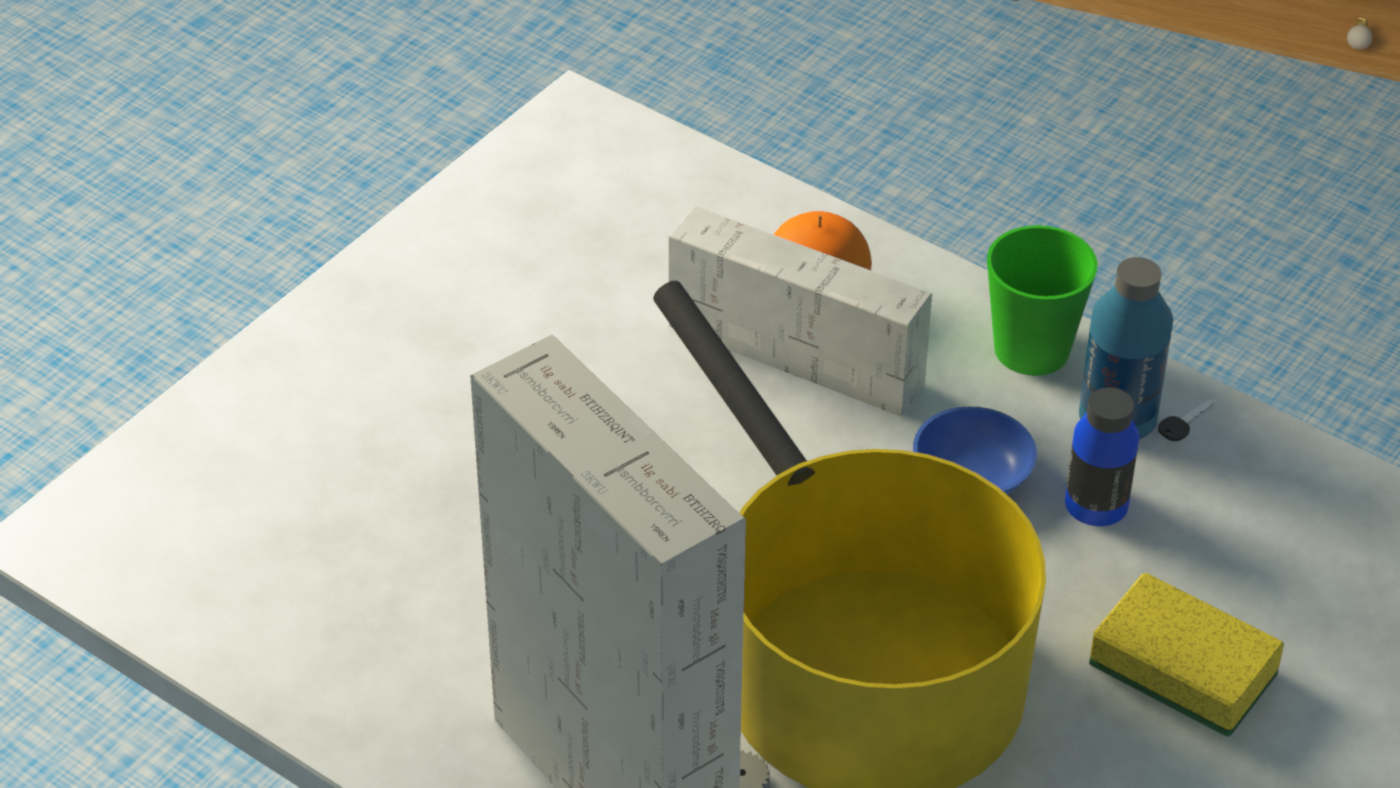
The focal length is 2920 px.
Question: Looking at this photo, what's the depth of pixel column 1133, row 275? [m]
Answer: about 1.97 m

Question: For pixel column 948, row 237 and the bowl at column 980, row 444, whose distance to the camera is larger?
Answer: pixel column 948, row 237

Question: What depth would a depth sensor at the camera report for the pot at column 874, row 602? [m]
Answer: about 1.94 m

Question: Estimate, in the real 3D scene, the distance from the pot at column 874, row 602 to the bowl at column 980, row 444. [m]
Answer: about 0.17 m

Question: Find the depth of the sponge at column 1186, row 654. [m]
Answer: about 1.87 m

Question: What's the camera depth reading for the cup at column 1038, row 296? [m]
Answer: about 2.03 m

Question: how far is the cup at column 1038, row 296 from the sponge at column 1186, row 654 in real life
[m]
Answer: about 0.29 m

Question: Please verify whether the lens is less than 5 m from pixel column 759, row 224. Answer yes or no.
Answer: yes

